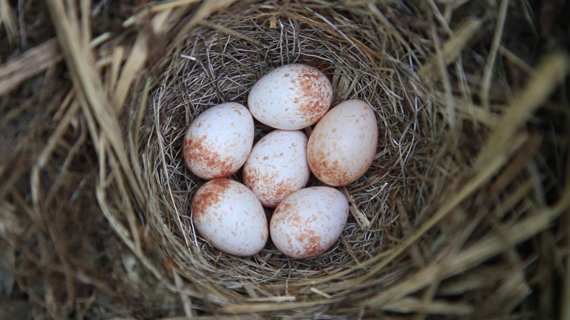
How far off is the egg at pixel column 343, row 143 from whoever took this picture (inches)? Round it. Reply in plain English. -> The distance from the camera to the egg at pixel column 343, row 143 comes out to 3 in.
How far off is the point at column 291, row 108 from whoever took this picture (inches)? Round it. Reply in plain English. -> The distance from the camera to the point at column 291, row 108 comes out to 4 in.
How far off is the egg cluster from whoever took this picture (inches)? Round it. Reply in plain English. -> The distance from the camera to the egg cluster comes out to 4 in.
How far off is the point at column 408, row 29 from whoever took this picture (inches)? Round it. Reply in plain English. -> The distance from the camera to the point at column 408, row 29 comes out to 3 in.
How far off is the point at column 413, row 110 from whoever took this picture (inches)? Round it. Reply in plain English. -> The distance from the camera to the point at column 413, row 110 comes out to 3 in.
What's the distance between the point at column 413, row 110 and the point at column 559, row 169 (inches)? Round it. Reply in plain English. -> A straight line from the point at column 413, row 110 to the point at column 559, row 169 would be 1 in long.
How far is the point at column 408, row 29 from the egg at pixel column 343, row 143 (inches)? Round it. Reply in plain English. -> Measured point to point, the point at column 408, row 29 and the egg at pixel column 343, row 143 are 1 in apart.
